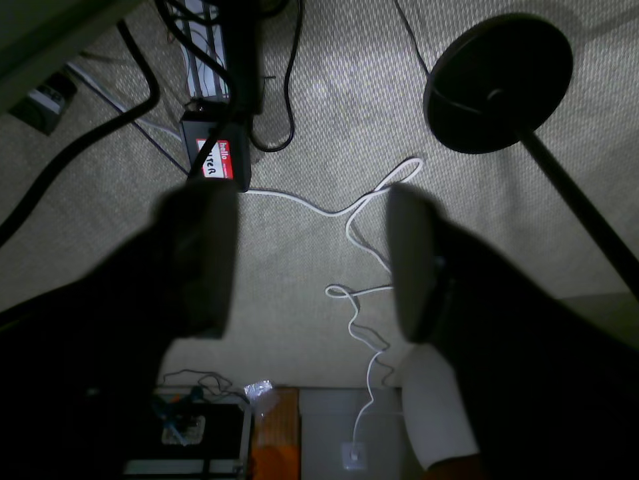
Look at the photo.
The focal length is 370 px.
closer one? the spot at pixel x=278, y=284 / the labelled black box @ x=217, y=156 The labelled black box @ x=217, y=156
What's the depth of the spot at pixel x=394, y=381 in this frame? 148.5 centimetres
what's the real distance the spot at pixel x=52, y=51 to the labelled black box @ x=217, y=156 41.6 centimetres
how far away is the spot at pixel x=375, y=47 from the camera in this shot 55.5 centimetres
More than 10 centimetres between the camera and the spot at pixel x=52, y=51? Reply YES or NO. YES
